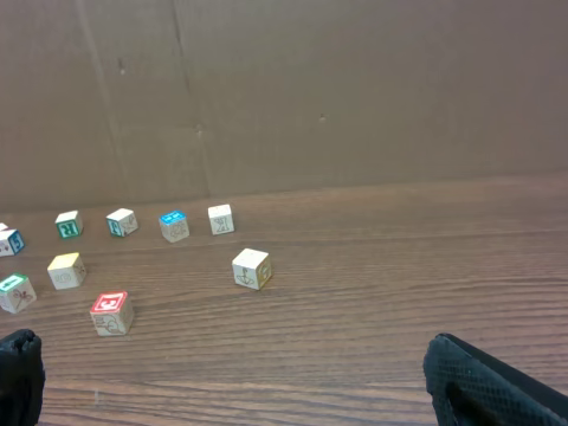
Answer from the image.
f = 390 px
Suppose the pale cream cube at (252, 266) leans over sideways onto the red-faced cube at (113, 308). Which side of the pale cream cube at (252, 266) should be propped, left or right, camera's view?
left

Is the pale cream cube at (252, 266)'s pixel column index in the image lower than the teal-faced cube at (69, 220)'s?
no

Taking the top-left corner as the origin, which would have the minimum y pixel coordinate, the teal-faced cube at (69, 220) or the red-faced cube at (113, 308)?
the teal-faced cube

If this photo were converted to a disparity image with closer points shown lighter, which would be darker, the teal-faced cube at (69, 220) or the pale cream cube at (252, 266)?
the teal-faced cube

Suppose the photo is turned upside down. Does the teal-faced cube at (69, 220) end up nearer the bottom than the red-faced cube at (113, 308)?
yes

